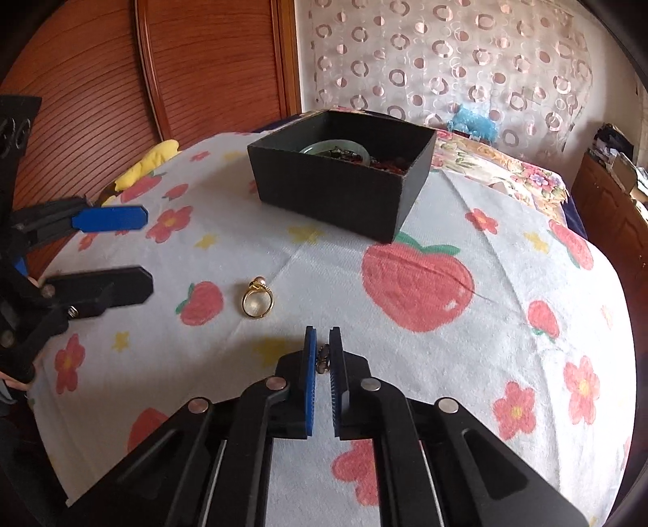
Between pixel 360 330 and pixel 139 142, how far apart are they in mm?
929

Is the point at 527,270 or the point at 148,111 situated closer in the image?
the point at 527,270

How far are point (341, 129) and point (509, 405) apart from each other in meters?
0.28

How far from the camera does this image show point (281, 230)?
18.8 cm

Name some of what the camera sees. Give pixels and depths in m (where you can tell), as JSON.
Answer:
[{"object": "small earring", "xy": [323, 357]}, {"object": "wooden headboard", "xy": [162, 81]}, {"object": "pink pearl", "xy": [257, 302], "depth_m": 0.146}, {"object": "black open box", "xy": [344, 183], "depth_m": 0.154}]

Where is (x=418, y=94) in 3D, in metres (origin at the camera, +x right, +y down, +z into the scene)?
(0.717, -1.339, 1.419)

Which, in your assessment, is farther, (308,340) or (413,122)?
(413,122)

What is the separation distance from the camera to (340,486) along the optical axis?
8.1 cm

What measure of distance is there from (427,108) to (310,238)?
1.95 m

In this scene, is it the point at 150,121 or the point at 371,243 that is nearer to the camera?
the point at 371,243

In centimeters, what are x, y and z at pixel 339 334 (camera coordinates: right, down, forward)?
(0.8, 2.8, 11.1)

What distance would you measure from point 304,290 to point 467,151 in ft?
3.85

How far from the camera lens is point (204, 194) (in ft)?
0.77

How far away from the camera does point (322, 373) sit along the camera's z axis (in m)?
0.12

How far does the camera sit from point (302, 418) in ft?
0.22

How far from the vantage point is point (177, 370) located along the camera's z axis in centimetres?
11.8

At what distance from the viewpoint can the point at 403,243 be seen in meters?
0.17

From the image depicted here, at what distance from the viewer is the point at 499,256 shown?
0.16m
